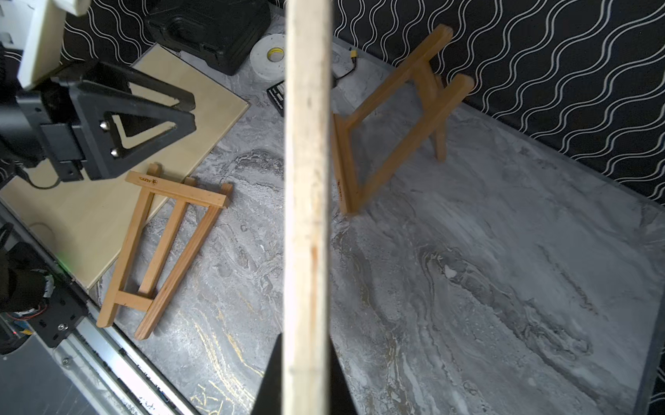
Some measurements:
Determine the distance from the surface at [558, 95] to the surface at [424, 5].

Approx. 29.2 cm.

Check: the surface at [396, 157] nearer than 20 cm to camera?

No.

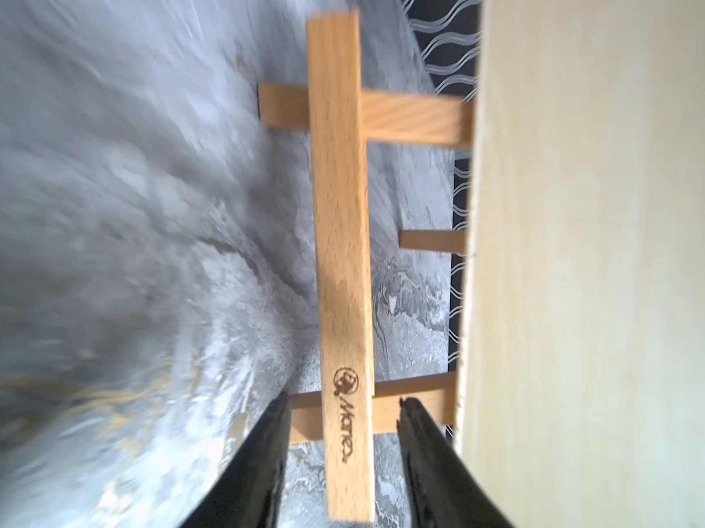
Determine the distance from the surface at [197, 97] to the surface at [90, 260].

Approx. 6.9 cm.

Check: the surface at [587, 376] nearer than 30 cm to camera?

Yes.

